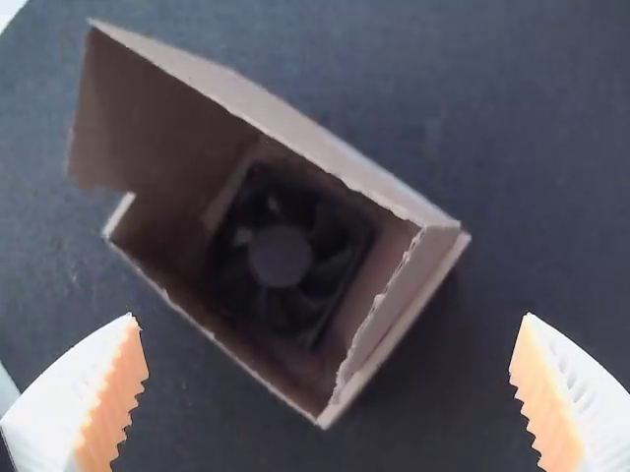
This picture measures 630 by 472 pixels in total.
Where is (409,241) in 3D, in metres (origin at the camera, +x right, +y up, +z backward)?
(0.059, 0.004, -0.366)

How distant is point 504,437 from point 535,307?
0.093 metres

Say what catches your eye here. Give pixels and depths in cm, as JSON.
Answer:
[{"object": "lid", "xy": [158, 138], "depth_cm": 29.1}]

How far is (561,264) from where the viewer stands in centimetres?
34.7

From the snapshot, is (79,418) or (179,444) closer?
(79,418)

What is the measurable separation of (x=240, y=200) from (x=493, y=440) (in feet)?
0.781

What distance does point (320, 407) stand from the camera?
1.021 feet

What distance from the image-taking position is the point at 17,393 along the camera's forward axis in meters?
0.395

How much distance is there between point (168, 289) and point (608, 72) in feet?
1.209

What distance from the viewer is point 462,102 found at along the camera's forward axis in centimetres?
37.5

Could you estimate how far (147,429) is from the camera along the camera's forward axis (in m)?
0.373

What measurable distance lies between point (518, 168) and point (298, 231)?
0.162 m

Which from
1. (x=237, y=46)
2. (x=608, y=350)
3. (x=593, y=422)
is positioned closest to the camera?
(x=593, y=422)

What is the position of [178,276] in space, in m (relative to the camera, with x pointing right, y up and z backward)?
(-0.100, -0.020, -0.367)

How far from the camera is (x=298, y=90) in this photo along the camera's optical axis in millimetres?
397

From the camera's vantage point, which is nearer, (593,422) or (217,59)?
(593,422)

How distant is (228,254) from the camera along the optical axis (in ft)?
1.190

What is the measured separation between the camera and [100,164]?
10.25 inches
